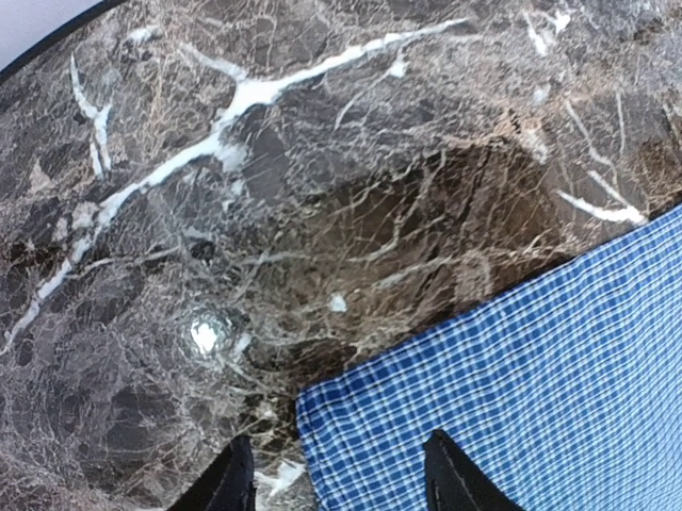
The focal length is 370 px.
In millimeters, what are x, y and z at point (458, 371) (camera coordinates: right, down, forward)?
(47, 42, 126)

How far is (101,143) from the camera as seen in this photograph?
126 mm

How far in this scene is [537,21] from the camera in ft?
0.445

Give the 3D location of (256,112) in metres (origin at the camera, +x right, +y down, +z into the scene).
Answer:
(-0.028, -0.054, 0.129)

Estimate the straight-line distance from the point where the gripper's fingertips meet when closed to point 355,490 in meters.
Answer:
0.046

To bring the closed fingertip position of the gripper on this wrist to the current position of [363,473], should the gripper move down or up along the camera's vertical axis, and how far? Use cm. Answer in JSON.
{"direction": "down", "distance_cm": 2.8}

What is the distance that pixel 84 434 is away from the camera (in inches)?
4.79

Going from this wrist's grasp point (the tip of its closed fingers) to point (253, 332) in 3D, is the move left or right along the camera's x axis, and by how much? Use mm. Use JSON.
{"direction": "left", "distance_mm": 30}

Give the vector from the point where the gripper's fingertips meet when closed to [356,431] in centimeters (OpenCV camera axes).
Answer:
(0.7, 1.0, 3.0)

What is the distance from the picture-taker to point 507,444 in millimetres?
126

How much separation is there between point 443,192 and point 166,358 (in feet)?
0.397

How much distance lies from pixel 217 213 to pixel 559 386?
0.513 feet

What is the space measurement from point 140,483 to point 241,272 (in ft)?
0.347

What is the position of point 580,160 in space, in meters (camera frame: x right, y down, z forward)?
(0.111, -0.043, 0.133)

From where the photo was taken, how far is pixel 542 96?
134mm

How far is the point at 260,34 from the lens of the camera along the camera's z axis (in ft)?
0.427

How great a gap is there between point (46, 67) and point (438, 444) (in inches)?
8.90

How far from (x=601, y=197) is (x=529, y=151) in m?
0.044

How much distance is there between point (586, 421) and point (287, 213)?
16.0cm

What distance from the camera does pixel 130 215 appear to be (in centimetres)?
12.6

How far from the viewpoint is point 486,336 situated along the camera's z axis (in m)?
0.127

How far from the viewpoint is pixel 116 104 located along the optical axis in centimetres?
12.7
